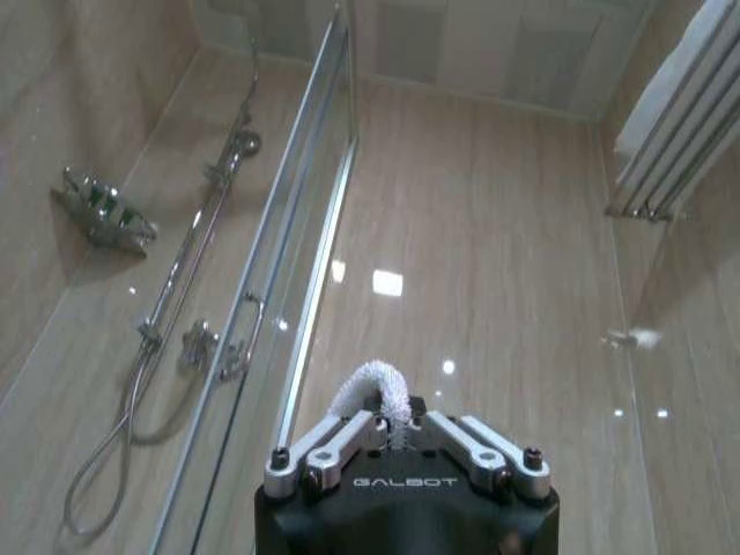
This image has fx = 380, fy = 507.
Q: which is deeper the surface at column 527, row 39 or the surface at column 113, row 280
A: surface at column 527, row 39
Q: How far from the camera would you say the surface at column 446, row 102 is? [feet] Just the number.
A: 5.3
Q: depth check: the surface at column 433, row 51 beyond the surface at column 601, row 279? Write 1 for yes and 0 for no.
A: 1
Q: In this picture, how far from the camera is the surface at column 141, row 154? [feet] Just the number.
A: 4.6
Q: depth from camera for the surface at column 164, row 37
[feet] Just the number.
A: 4.8
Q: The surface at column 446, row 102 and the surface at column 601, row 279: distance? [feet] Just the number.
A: 2.7
